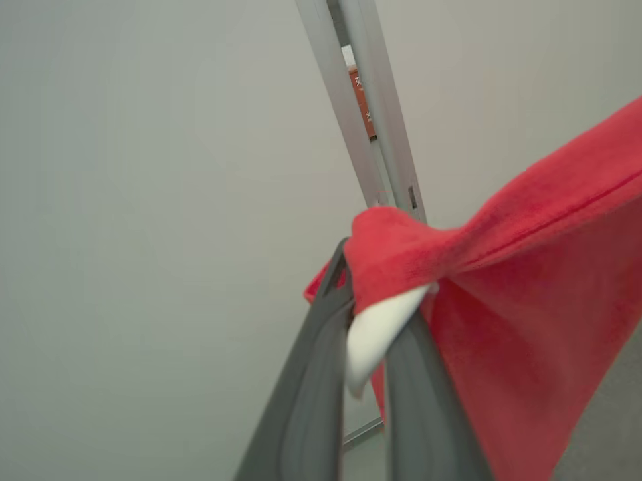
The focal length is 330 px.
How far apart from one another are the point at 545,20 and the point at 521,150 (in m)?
0.169

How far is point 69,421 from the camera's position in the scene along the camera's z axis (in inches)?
19.37

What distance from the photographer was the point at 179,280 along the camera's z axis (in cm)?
43.2

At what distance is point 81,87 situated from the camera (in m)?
0.328

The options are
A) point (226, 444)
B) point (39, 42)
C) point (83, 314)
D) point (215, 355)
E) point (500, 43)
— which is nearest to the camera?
point (39, 42)

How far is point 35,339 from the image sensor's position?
0.428 m

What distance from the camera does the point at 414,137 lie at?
0.410 m

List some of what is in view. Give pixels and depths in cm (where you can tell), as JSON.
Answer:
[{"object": "garment", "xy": [561, 268]}, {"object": "slanted metal post", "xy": [361, 127], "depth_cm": 39.3}]

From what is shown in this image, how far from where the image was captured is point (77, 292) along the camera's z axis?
414mm

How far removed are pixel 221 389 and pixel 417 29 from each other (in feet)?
1.863

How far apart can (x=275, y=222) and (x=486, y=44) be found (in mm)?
347

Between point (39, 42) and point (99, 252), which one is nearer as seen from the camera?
point (39, 42)

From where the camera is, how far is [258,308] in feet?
1.555

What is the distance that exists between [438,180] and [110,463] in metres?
0.675

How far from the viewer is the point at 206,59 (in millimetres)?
336

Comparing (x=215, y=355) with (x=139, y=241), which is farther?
(x=215, y=355)

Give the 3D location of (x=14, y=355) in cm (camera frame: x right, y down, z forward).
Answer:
(-38.6, 14.6, 43.2)

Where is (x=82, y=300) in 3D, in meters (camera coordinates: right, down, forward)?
(-0.290, 0.074, 0.419)
